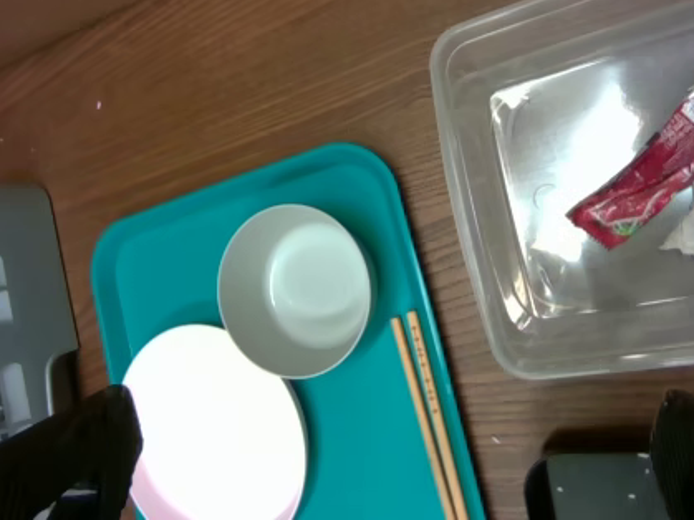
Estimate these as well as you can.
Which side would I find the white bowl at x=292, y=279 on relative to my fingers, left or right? left
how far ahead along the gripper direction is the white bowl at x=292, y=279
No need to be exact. about 29 centimetres
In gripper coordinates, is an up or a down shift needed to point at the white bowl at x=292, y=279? down
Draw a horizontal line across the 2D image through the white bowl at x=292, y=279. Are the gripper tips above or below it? below
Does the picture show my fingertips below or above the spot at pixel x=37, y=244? below
